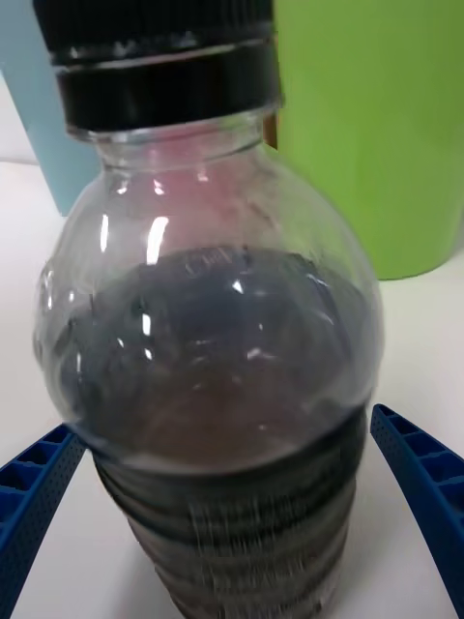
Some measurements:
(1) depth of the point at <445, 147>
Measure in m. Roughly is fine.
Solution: 0.24
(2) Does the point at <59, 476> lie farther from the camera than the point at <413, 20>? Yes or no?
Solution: no
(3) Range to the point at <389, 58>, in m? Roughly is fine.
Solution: 0.21
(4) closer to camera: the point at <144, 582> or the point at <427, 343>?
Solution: point at <144, 582>
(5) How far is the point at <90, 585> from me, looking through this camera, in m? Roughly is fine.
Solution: 0.15
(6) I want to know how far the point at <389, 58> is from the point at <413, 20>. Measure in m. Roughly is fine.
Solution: 0.02
